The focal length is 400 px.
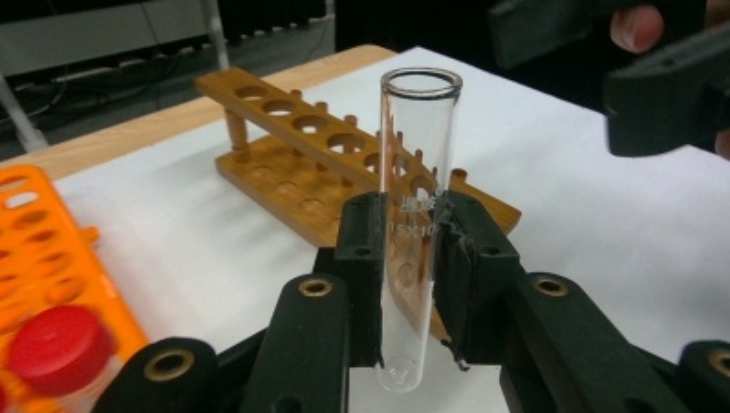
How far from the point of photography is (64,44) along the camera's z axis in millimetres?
1371

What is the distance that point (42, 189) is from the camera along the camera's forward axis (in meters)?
0.249

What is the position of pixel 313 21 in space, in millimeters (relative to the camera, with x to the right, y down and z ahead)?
(-328, -1193, 2571)

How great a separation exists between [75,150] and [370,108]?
0.302 meters

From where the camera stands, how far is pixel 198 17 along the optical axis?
162.1 cm

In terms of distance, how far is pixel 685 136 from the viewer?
95 mm

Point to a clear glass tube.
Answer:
[418, 192]

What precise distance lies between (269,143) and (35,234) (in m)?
0.180

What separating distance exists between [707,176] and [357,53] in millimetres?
461

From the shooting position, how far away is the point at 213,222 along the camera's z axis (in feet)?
0.989

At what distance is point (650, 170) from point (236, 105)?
379mm

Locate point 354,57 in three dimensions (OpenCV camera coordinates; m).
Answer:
(-0.016, -0.222, 0.594)

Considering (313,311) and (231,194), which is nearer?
(313,311)

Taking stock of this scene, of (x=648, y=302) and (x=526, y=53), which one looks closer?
(x=526, y=53)

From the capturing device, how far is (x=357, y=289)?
3.03 inches

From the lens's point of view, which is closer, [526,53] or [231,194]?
[526,53]

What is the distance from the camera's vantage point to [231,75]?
0.970ft

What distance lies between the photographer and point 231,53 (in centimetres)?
214.1
